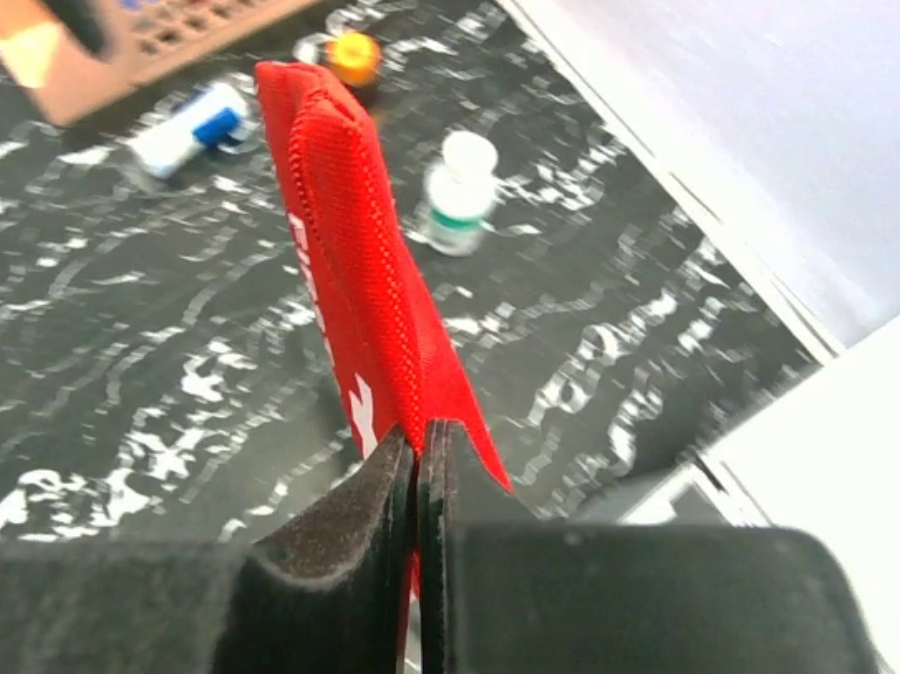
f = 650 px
Q: Any idea how wide the white bottle at 459,181 is?
A: Approximately 46mm.
Q: Could you figure out which of the white bottle at 459,181 and the red first-aid pouch is farther away?
A: The white bottle.
Q: how far between the red first-aid pouch at 400,375 and the white bottle at 459,181
A: Approximately 300mm.
